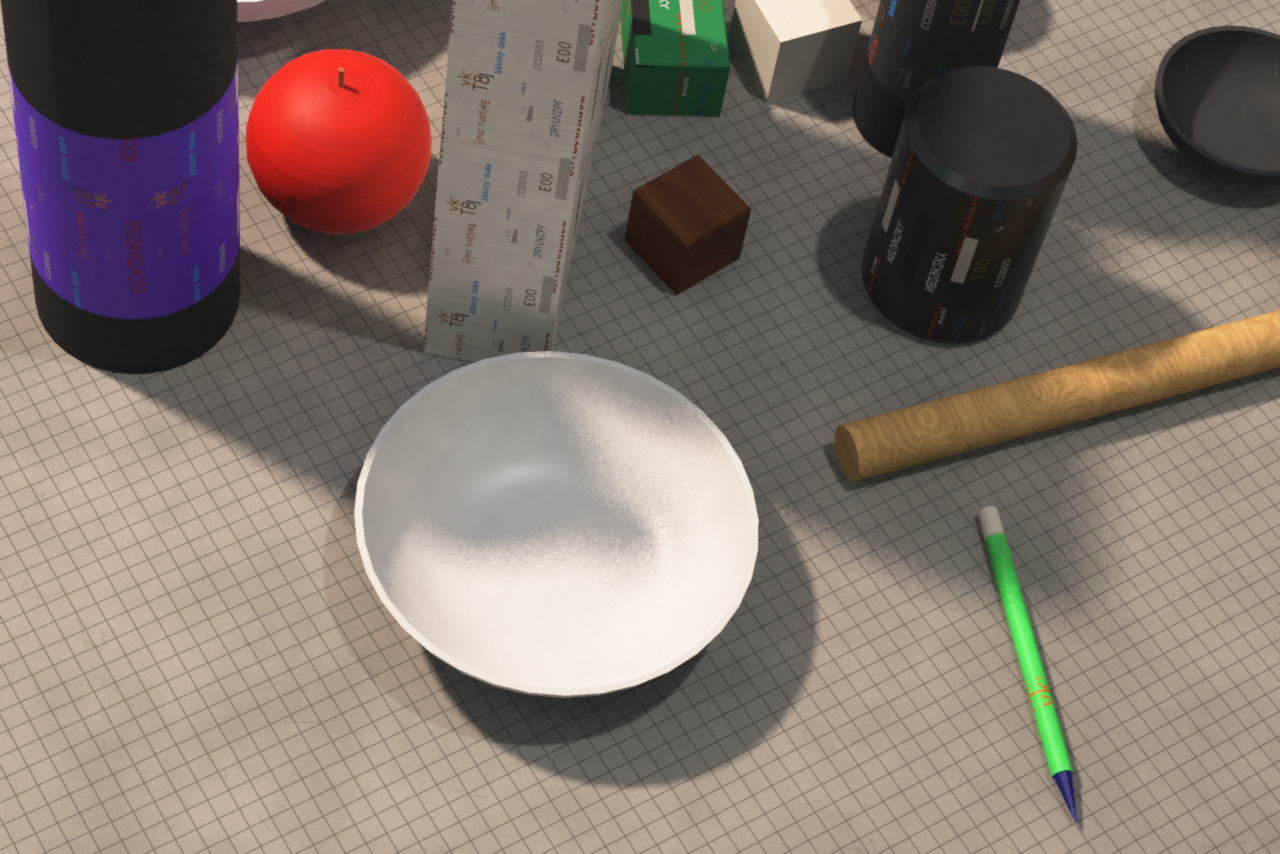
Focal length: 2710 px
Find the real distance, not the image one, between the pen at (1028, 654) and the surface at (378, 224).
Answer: 33.9 cm
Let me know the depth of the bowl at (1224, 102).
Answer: 131.0 cm
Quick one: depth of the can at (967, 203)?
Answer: 112.9 cm
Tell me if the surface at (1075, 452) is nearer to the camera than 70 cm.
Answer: no
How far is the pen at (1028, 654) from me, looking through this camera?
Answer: 111.7 cm
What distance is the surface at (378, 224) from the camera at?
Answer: 119.1 cm
